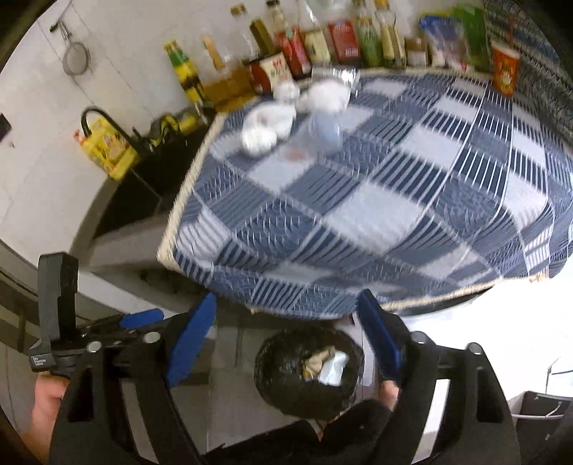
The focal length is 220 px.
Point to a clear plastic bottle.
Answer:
(326, 122)

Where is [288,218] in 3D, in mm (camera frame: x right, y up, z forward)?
(4, 21, 238)

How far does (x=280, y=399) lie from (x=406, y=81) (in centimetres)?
78.9

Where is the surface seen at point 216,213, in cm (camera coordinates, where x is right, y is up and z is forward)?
(-9.0, 3.2, 28.3)

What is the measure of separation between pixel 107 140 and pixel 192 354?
81.5cm

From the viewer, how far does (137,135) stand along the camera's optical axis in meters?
0.582

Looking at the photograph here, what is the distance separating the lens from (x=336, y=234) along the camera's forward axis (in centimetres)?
21.1

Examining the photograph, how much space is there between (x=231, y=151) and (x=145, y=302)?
711 millimetres

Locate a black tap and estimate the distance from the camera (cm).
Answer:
(119, 132), 50.9 cm

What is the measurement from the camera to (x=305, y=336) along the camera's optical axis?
0.530m

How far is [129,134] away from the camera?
57.7cm

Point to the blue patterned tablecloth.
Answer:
(358, 215)

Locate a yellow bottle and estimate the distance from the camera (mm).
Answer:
[107,150], 529 mm

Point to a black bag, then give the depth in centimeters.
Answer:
(276, 376), 49.0 centimeters

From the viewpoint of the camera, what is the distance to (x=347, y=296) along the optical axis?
0.375 m

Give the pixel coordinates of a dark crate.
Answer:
(537, 411)

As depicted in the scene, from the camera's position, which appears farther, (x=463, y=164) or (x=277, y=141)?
(x=277, y=141)

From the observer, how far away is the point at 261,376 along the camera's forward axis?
454 millimetres

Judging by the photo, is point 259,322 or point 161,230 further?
point 259,322

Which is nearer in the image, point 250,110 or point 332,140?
point 332,140

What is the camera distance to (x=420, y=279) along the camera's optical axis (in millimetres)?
274

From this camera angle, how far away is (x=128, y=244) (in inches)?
13.79

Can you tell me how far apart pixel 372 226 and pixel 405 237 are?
0.120 feet
